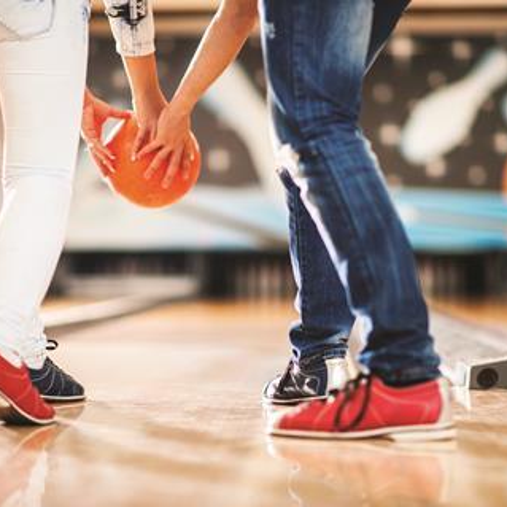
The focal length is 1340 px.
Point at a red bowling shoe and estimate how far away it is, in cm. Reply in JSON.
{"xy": [372, 414], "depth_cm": 206.0}
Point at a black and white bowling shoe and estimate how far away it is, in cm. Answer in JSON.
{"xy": [307, 382], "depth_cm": 243.3}
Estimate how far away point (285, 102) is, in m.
2.064
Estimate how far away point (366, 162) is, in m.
2.052
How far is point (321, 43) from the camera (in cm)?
203.2
